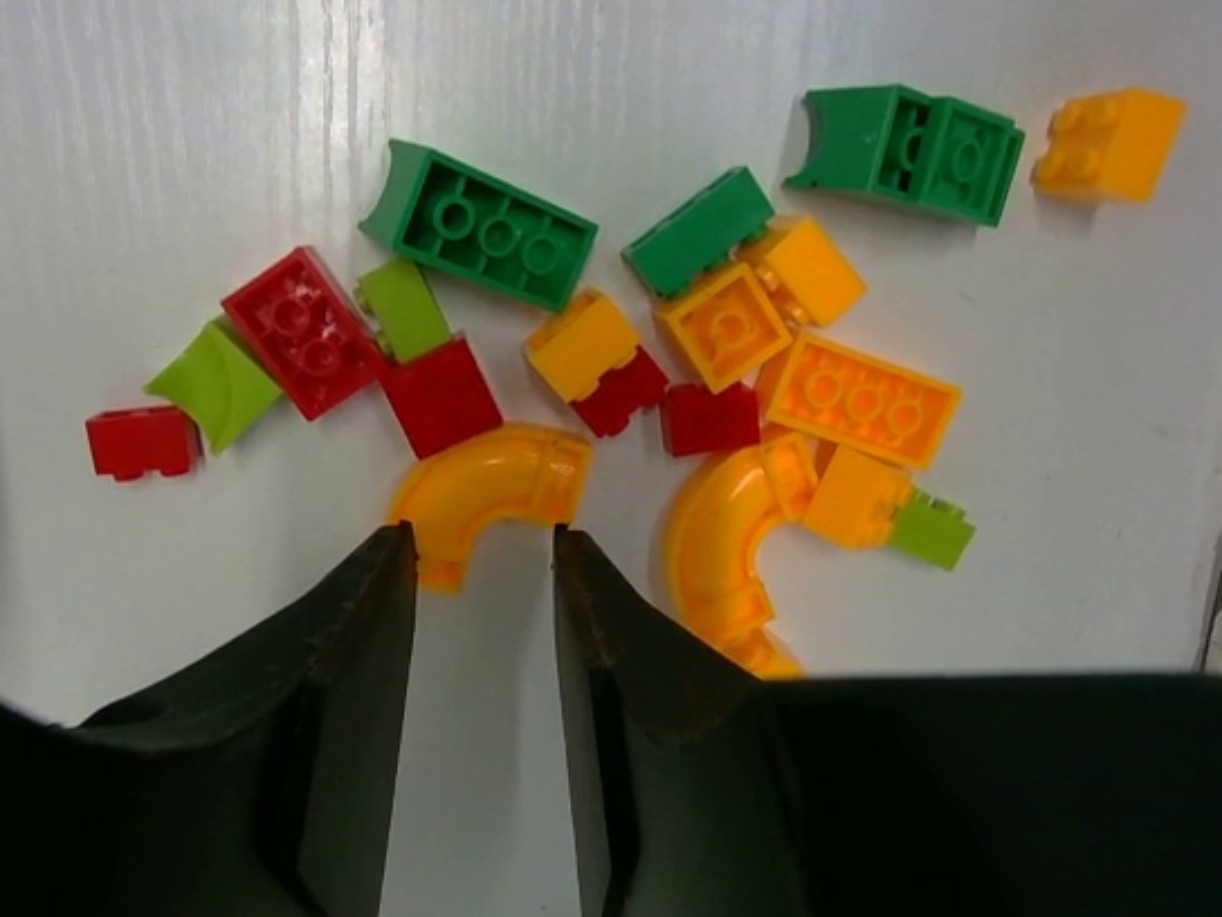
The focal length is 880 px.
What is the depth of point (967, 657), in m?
0.174
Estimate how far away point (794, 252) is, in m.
0.138
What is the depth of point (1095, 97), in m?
0.143
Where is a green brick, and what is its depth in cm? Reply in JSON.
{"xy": [445, 214], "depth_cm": 13.8}
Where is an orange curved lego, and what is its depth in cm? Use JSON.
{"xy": [524, 470], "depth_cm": 15.0}
